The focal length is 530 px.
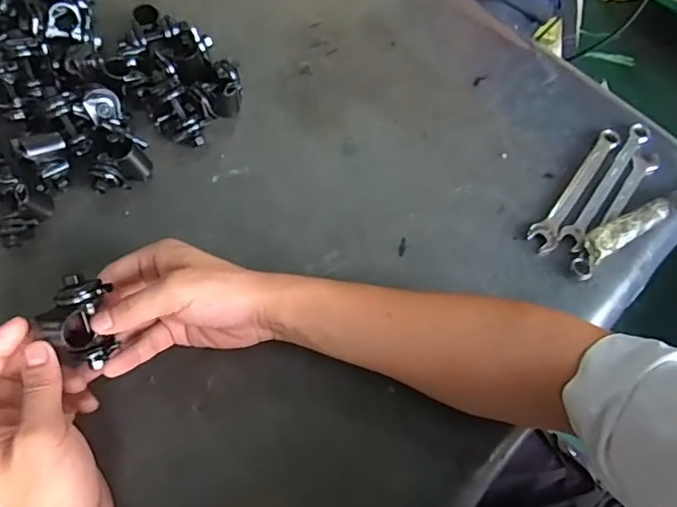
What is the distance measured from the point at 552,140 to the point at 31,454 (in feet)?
1.66

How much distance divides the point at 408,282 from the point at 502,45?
0.30m

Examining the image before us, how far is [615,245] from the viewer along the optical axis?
0.47 metres

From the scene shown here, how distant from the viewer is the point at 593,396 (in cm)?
34.6

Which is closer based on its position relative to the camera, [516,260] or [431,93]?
[516,260]

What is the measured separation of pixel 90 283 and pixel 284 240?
6.57 inches

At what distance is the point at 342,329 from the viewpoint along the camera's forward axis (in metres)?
0.39

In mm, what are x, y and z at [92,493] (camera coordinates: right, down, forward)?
(-156, 152, 336)

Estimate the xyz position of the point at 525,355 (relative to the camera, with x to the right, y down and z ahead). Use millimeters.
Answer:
(129, 70, 368)

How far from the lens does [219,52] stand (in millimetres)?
546

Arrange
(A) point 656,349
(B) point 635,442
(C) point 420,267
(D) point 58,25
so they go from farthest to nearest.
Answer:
(D) point 58,25 > (C) point 420,267 > (A) point 656,349 > (B) point 635,442

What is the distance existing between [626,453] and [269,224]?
0.32m

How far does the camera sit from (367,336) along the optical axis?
0.39m

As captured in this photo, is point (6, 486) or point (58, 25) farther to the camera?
point (58, 25)

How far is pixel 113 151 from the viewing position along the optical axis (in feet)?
1.54

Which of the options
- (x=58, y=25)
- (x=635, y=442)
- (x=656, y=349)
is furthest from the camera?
(x=58, y=25)

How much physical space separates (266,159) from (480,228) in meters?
0.21

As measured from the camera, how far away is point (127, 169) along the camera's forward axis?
478mm

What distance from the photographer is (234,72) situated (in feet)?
1.69

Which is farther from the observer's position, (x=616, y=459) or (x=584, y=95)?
(x=584, y=95)

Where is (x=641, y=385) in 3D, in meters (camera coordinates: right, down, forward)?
(0.183, 0.080, 0.323)

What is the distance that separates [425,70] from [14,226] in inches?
16.26

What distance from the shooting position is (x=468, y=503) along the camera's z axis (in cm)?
40.4
